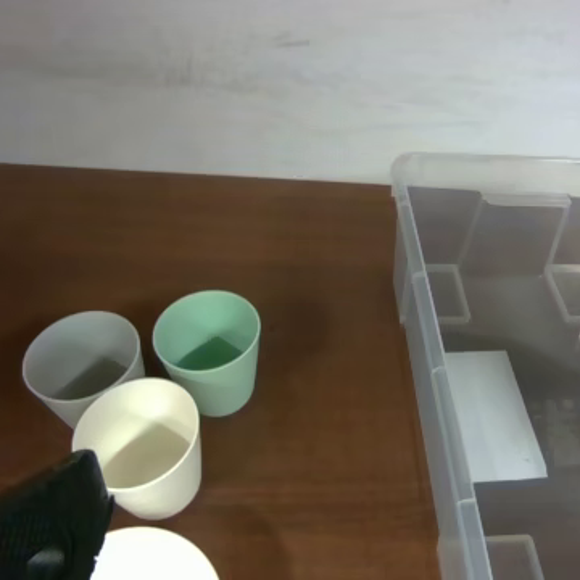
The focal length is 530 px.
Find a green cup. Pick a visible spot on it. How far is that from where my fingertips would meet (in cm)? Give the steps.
Where the fingertips would meet: at (356, 476), depth ≈ 9.5 cm
Green cup: at (208, 324), depth ≈ 42.6 cm
Forward = object depth − fingertip depth = 42.6 − 9.5 = 33.1 cm
Right of the fingertips ≈ -12.4 cm
Down from the fingertips ≈ -0.6 cm
Total distance = √(forward² + right² + down²) = √(33.1² + (-12.4)² + (-0.6)²) = 35.4 cm
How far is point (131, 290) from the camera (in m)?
0.513
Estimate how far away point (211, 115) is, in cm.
59.5
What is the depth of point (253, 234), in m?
0.583
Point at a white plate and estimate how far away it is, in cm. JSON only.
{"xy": [144, 555], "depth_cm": 32.4}
